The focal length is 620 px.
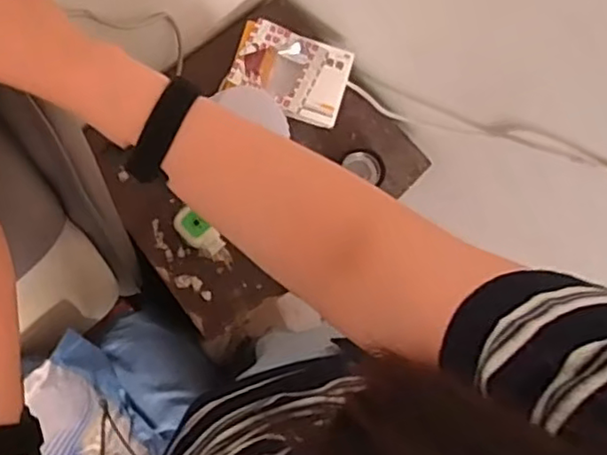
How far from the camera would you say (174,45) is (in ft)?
3.196

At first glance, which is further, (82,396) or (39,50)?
(82,396)

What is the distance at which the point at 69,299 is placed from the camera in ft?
2.514

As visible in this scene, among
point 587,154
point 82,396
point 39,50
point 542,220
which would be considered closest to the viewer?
point 39,50

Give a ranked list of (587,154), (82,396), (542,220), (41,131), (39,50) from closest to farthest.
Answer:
(39,50) → (41,131) → (82,396) → (587,154) → (542,220)

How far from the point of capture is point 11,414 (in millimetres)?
389

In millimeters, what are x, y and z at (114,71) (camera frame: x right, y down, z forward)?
(-129, -107, 405)

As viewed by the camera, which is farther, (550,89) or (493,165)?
(493,165)

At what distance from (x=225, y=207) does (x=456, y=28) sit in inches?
25.29

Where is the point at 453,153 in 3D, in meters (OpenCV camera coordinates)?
(0.235, -0.125, 1.114)

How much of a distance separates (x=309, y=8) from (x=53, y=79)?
32.27 inches

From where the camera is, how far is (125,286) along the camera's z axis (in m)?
0.978

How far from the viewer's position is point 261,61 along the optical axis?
3.489 feet

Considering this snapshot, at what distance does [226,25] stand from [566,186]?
1.943ft

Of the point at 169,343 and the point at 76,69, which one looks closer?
the point at 76,69

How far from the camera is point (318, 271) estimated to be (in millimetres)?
399

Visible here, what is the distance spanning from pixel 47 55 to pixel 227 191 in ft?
0.513

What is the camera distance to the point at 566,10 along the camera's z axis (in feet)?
2.540

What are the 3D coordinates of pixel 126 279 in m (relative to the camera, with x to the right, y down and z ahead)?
(-0.284, 0.085, 0.969)

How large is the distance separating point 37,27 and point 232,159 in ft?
0.540

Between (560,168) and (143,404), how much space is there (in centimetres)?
72.0

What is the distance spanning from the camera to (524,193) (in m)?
1.054

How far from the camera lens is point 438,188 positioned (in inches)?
46.38
